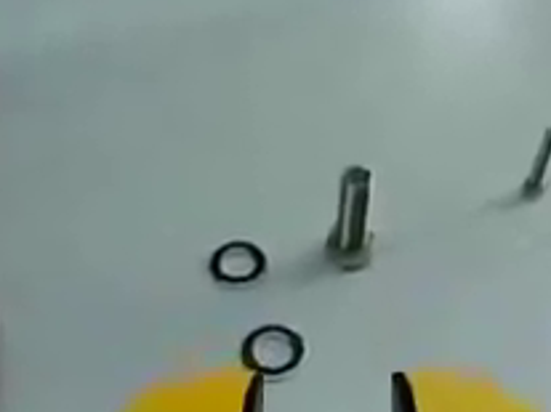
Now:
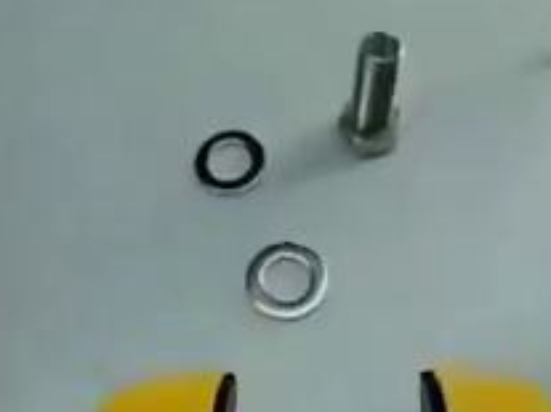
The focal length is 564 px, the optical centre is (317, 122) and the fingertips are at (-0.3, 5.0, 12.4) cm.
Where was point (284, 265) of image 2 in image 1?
[273, 342]
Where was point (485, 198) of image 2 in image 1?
[442, 304]
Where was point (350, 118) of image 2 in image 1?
[335, 238]
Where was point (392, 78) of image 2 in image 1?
[365, 201]
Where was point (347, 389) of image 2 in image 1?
out of view
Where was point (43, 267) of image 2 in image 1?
[76, 324]
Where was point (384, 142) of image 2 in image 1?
[361, 258]
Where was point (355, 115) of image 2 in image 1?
[339, 235]
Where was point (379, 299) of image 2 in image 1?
[350, 373]
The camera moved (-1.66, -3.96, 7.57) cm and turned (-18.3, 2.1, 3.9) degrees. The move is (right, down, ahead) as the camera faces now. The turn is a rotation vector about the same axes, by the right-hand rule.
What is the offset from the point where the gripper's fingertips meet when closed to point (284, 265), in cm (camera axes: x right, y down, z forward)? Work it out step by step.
Same point in image 1: (273, 342)
Lens distortion: too large to triangulate
Depth by eye ≈ 25.4 cm
Right of the camera ≈ -1.5 cm
Down from the camera ≈ 6.6 cm
From the fingertips = (right, down, depth) − fingertips = (-1.5, 6.6, 25.4) − (-0.3, 5.0, 12.4) = (-1.2, 1.6, 13.0) cm
Would closing now pinch that exact spot? no
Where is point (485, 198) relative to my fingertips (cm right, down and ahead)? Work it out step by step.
Same point in image 1: (442, 304)
Lens distortion: too large to triangulate
Depth by eye ≈ 27.4 cm
Right of the camera ≈ 8.5 cm
Down from the camera ≈ 3.8 cm
From the fingertips = (right, down, depth) − fingertips = (8.5, 3.8, 27.4) − (-0.3, 5.0, 12.4) = (8.8, -1.2, 15.0) cm
Would closing now pinch that exact spot? no
